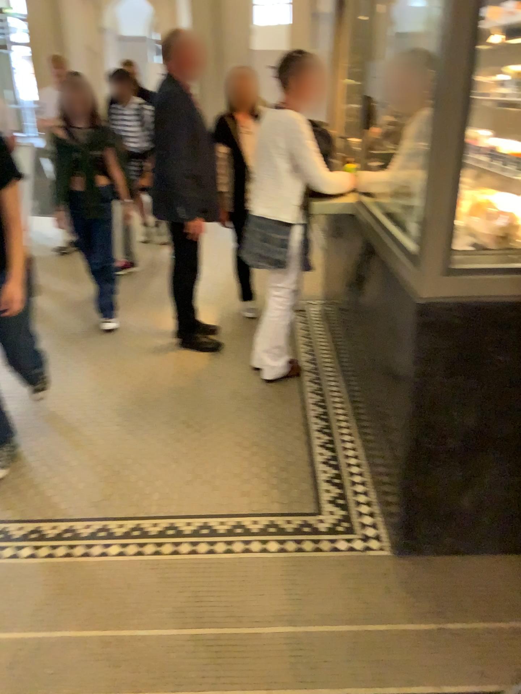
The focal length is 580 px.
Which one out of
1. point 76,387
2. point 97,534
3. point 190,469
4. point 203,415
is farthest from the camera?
point 76,387

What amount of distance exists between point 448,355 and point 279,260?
1.29 m

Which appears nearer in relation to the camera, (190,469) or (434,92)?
(434,92)

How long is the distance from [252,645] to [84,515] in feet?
2.86

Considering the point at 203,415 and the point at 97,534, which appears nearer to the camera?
the point at 97,534

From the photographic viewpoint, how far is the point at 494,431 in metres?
1.81

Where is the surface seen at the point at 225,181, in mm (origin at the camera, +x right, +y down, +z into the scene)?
(-231, -1037, 3652)

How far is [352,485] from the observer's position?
2328mm

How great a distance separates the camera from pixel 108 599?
1.85 m

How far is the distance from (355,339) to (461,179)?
2.81 ft

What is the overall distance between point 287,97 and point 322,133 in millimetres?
278

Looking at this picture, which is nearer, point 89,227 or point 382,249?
point 382,249

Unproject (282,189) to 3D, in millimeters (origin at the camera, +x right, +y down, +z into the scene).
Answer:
(96, -726, 2693)

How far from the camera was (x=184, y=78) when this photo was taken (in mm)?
3137

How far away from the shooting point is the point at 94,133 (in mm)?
3855

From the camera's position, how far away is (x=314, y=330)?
12.5 feet

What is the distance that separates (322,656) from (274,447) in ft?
3.48

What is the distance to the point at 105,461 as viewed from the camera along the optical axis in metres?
2.54

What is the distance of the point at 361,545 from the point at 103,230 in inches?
110

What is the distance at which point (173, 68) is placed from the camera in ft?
10.2

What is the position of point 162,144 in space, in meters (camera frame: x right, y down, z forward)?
(-0.53, -1.09, 3.12)

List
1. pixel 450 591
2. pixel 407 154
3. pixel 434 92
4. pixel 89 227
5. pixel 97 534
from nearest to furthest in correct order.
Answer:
pixel 434 92 < pixel 450 591 < pixel 97 534 < pixel 407 154 < pixel 89 227

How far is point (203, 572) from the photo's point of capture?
6.39 ft
